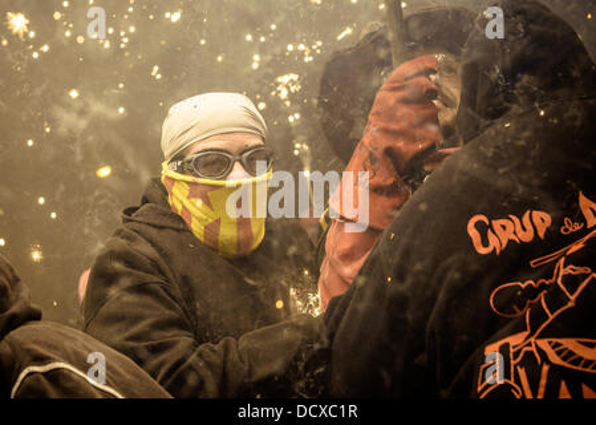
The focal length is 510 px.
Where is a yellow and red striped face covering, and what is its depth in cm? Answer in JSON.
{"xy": [217, 209], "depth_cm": 88.9}
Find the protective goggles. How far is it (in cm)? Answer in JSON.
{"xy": [224, 162], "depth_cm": 91.4}
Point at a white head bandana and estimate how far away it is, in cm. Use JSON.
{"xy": [209, 120], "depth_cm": 96.4}
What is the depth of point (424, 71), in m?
0.845
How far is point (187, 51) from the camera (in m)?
1.003
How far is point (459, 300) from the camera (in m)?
0.633
